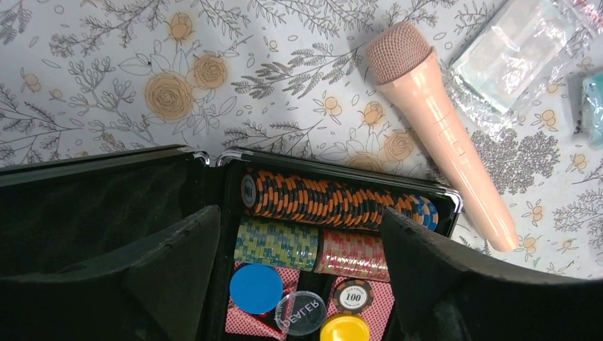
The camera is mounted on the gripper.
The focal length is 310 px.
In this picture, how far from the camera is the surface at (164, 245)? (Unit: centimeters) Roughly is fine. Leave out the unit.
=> 9
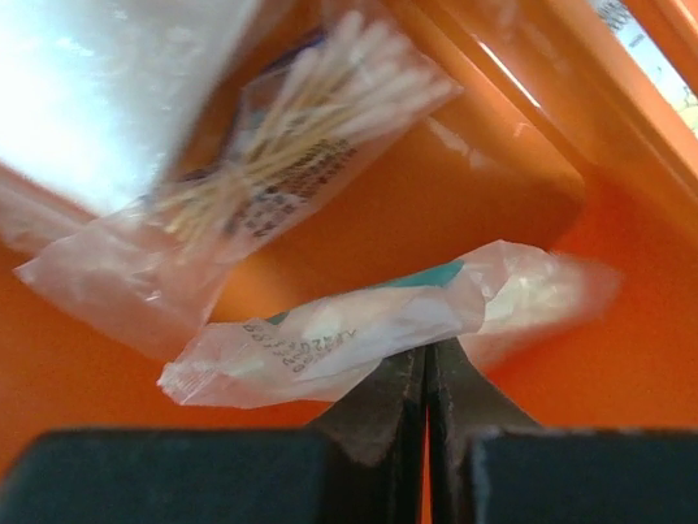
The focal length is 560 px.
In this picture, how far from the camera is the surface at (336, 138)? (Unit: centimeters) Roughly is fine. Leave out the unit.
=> 17
